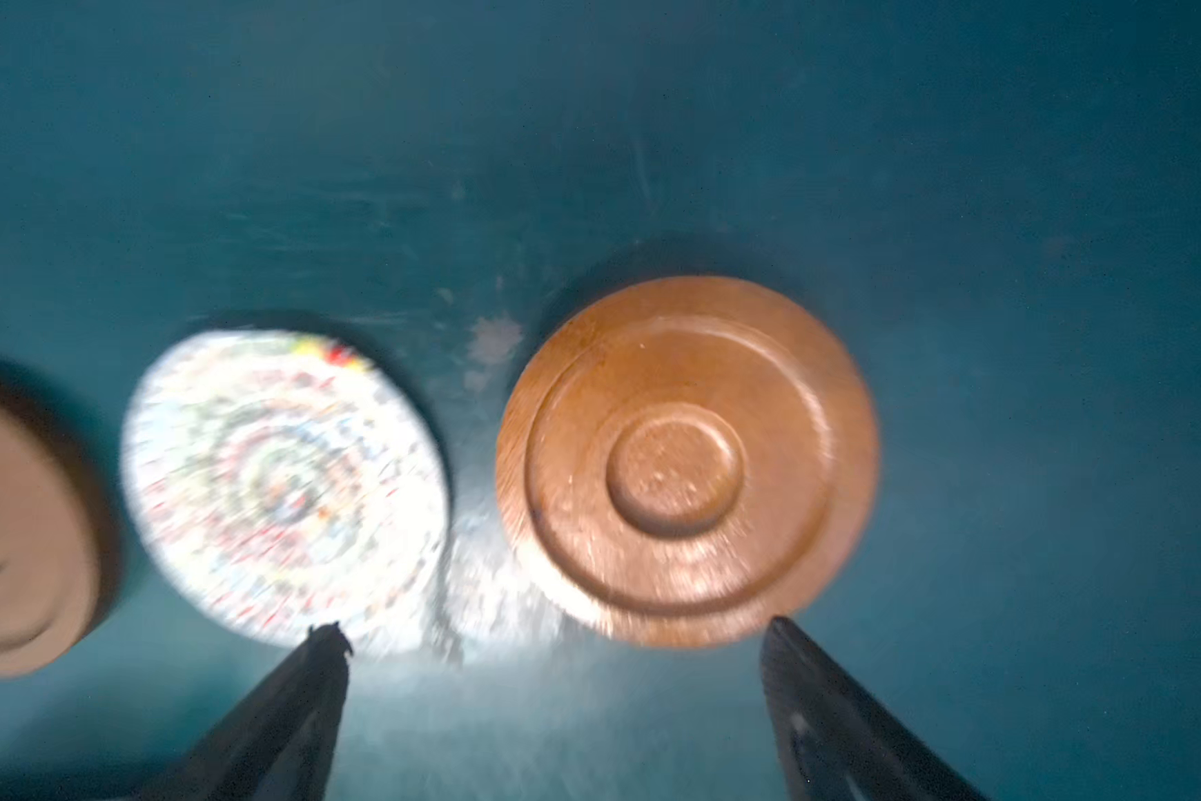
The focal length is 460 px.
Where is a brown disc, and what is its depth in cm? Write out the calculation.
Pixel: (689, 447)
Edges: (514, 547), (858, 375)
Span in pixels = √((858 - 514)² + (547 - 375)²) = 385 px
Actual span ≈ 10.9 cm
Depth = focal length × actual span / span in pixels = 460 × 10.9 / 385 = 13.0 cm
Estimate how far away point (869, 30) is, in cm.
11.6
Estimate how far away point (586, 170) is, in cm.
12.9
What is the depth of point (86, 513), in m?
0.16
